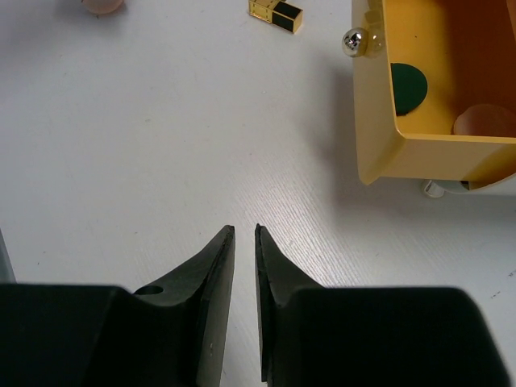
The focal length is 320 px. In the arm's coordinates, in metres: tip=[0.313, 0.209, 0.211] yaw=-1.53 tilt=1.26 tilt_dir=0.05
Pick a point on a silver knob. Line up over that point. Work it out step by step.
Silver knob: pixel (355, 38)
Going straight down, the gripper lands at: (252, 281)
Offset right in the image ≈ 0.084 m
Offset up in the image ≈ 0.178 m
Image right, in the arm's axes = (cos(yaw), sin(yaw)) = (cos(-1.53), sin(-1.53)) = (0.041, -0.999)
Image up, in the arm's axes = (-sin(yaw), cos(yaw)) = (0.999, 0.041)
Move = offset right × image right + offset up × image up = 0.084 × (0.041, -0.999) + 0.178 × (0.999, 0.041) = (0.181, -0.077) m
Target = tip + move = (0.313, 0.209) + (0.181, -0.077) = (0.494, 0.132) m
Distance to move = √(0.181² + (-0.077)²) = 0.197 m
Lined up before moving (within 0.02 m)? 0.197 ≥ 0.02, so no
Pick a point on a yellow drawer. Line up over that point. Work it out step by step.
Yellow drawer: pixel (459, 42)
Going straight down, the gripper lands at: (252, 281)
Offset right in the image ≈ 0.199 m
Offset up in the image ≈ 0.214 m
Image right, in the arm's axes = (cos(yaw), sin(yaw)) = (cos(-1.53), sin(-1.53)) = (0.041, -0.999)
Image up, in the arm's axes = (-sin(yaw), cos(yaw)) = (0.999, 0.041)
Move = offset right × image right + offset up × image up = 0.199 × (0.041, -0.999) + 0.214 × (0.999, 0.041) = (0.222, -0.190) m
Target = tip + move = (0.313, 0.209) + (0.222, -0.190) = (0.535, 0.019) m
Distance to move = √(0.222² + (-0.190)²) = 0.292 m
Lined up before moving (within 0.02 m)? 0.292 ≥ 0.02, so no
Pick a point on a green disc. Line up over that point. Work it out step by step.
Green disc: pixel (409, 81)
Going straight down, the gripper lands at: (252, 281)
Offset right in the image ≈ 0.140 m
Offset up in the image ≈ 0.162 m
Image right, in the arm's axes = (cos(yaw), sin(yaw)) = (cos(-1.53), sin(-1.53)) = (0.041, -0.999)
Image up, in the arm's axes = (-sin(yaw), cos(yaw)) = (0.999, 0.041)
Move = offset right × image right + offset up × image up = 0.140 × (0.041, -0.999) + 0.162 × (0.999, 0.041) = (0.168, -0.133) m
Target = tip + move = (0.313, 0.209) + (0.168, -0.133) = (0.481, 0.076) m
Distance to move = √(0.168² + (-0.133)²) = 0.214 m
Lined up before moving (within 0.02 m)? 0.214 ≥ 0.02, so no
